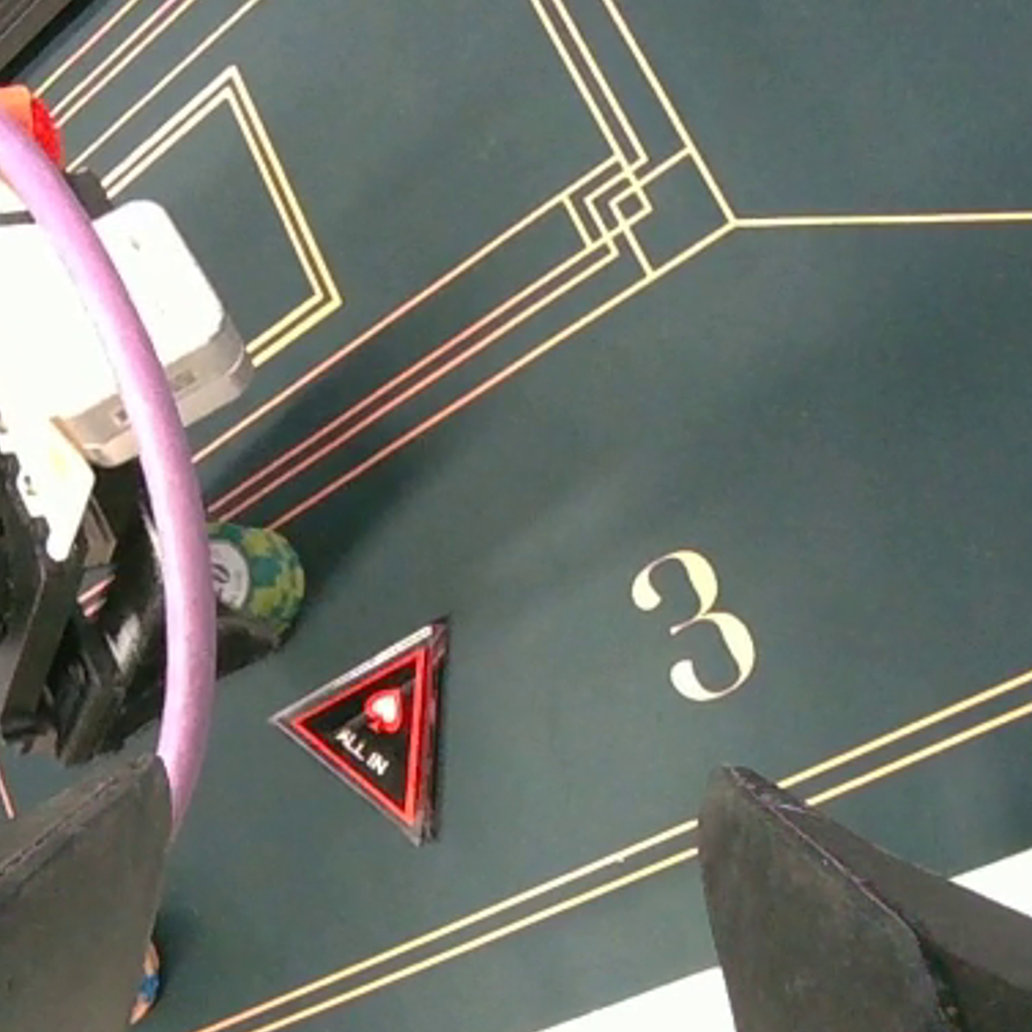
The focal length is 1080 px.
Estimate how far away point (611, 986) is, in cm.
32.3
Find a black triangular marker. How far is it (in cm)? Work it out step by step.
Pixel: (365, 726)
Edge pixels: (356, 667), (434, 799)
Size in the image = √((434 − 356)² + (799 − 667)²) = 153 px
Real size ≈ 5.1 cm
Distance = focal length × real size ÷ size in the image = 1080 × 5.1 ÷ 153 = 36.0 cm
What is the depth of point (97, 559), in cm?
26.2
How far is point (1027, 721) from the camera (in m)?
0.275
